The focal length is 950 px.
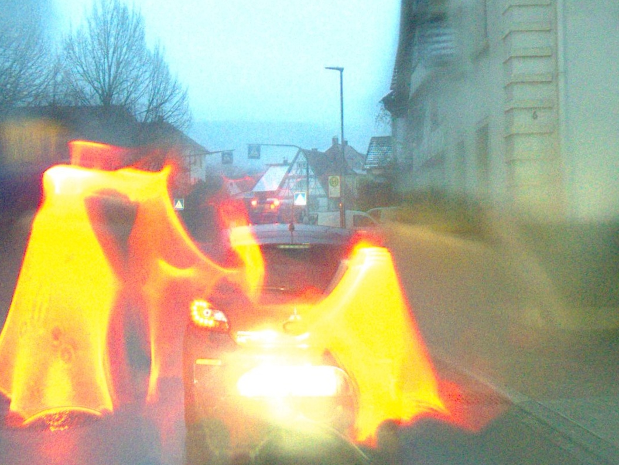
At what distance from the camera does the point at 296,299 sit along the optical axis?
638 centimetres

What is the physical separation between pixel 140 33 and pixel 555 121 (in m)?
33.7

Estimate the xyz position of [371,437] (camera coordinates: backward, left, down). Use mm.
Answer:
(-6439, -420, 1318)

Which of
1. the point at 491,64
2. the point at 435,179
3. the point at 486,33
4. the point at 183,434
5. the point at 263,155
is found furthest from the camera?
the point at 263,155

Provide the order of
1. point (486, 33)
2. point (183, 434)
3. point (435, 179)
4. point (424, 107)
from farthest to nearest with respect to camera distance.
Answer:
point (424, 107) → point (435, 179) → point (486, 33) → point (183, 434)

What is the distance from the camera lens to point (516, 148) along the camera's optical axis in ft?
48.1

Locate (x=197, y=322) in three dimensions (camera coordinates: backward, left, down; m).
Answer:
(-6.38, 0.76, 0.58)

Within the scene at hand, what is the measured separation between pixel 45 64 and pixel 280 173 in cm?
3547

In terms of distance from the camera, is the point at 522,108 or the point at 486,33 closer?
the point at 522,108

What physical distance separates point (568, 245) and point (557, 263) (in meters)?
2.06

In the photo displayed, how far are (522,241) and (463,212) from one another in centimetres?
534

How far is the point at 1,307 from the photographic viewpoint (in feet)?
46.7

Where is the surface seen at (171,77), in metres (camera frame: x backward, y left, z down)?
(-44.71, 6.59, -7.03)

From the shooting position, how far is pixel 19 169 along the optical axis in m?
27.6

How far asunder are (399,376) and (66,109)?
26.7 meters

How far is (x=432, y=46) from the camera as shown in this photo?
23586 millimetres

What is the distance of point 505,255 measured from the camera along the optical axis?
15662mm

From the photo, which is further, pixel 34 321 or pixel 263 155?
pixel 263 155

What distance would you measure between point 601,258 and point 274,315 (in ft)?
24.7

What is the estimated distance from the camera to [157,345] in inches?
245

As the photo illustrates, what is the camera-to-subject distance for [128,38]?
147 ft

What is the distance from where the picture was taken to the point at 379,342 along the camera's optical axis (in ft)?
21.0

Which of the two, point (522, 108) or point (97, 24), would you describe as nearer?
point (522, 108)
